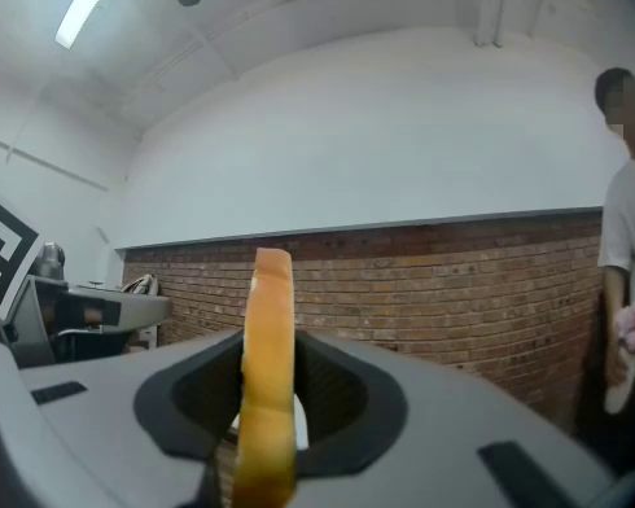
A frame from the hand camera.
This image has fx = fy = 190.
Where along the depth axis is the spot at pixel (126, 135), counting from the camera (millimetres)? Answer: It's about 1499mm away.
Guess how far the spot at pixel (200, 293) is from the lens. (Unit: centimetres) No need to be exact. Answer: It's about 119cm away.
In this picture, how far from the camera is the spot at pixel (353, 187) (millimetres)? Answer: Close to 917mm.
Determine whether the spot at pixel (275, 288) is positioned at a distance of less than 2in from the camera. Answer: No
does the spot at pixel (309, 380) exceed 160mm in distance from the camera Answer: No
